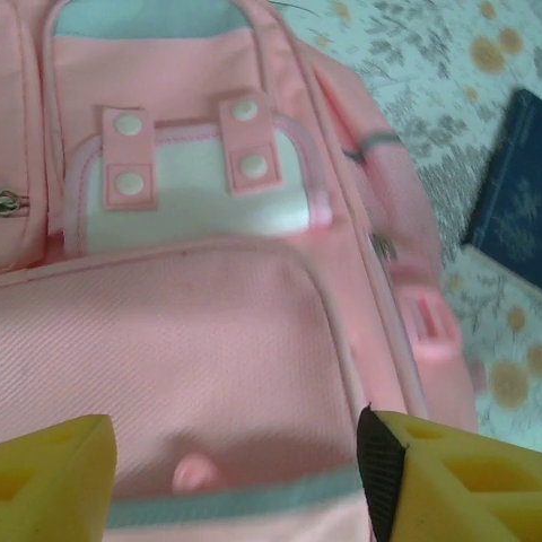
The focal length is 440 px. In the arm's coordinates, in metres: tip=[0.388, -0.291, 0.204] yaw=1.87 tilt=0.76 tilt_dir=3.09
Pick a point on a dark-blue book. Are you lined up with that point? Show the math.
Dark-blue book: pixel (530, 219)
Where the gripper would land if lowered vertically: (173, 411)
Gap right in the picture ≈ 0.320 m
Gap up in the picture ≈ 0.143 m
Picture right, in the arm's axes = (cos(yaw), sin(yaw)) = (cos(1.87), sin(1.87)) = (-0.295, 0.956)
Picture up, in the arm's axes = (-sin(yaw), cos(yaw)) = (-0.956, -0.295)
Move = gap right * picture right + gap up * picture up = 0.320 * (-0.295, 0.956) + 0.143 * (-0.956, -0.295) = (-0.231, 0.264) m
Goal = tip + move = (0.388, -0.291) + (-0.231, 0.264) = (0.157, -0.027) m
Length of the move = sqrt((-0.231)^2 + 0.264^2) = 0.351 m
Lined up (within 0.02 m)? 0.351 >= 0.02, so no
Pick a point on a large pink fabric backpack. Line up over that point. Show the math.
Large pink fabric backpack: pixel (149, 215)
Where the gripper would land if lowered vertically: (173, 411)
Gap right in the picture ≈ -0.010 m
Gap up in the picture ≈ 0.086 m
Picture right, in the arm's axes = (cos(yaw), sin(yaw)) = (cos(1.87), sin(1.87)) = (-0.295, 0.956)
Picture up, in the arm's axes = (-sin(yaw), cos(yaw)) = (-0.956, -0.295)
Move = gap right * picture right + gap up * picture up = -0.010 * (-0.295, 0.956) + 0.086 * (-0.956, -0.295) = (-0.079, -0.035) m
Goal = tip + move = (0.388, -0.291) + (-0.079, -0.035) = (0.309, -0.326) m
Length of the move = sqrt((-0.079)^2 + (-0.035)^2) = 0.086 m
Lined up to begin with (within 0.02 m)? 0.086 >= 0.02, so no
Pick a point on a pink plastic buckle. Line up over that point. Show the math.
Pink plastic buckle: pixel (129, 129)
Where the gripper would land if lowered vertically: (173, 411)
Gap right in the picture ≈ -0.021 m
Gap up in the picture ≈ 0.131 m
Picture right, in the arm's axes = (cos(yaw), sin(yaw)) = (cos(1.87), sin(1.87)) = (-0.295, 0.956)
Picture up, in the arm's axes = (-sin(yaw), cos(yaw)) = (-0.956, -0.295)
Move = gap right * picture right + gap up * picture up = -0.021 * (-0.295, 0.956) + 0.131 * (-0.956, -0.295) = (-0.119, -0.059) m
Goal = tip + move = (0.388, -0.291) + (-0.119, -0.059) = (0.269, -0.350) m
Length of the move = sqrt((-0.119)^2 + (-0.059)^2) = 0.133 m
Lined up to begin with (within 0.02 m)? 0.133 >= 0.02, so no
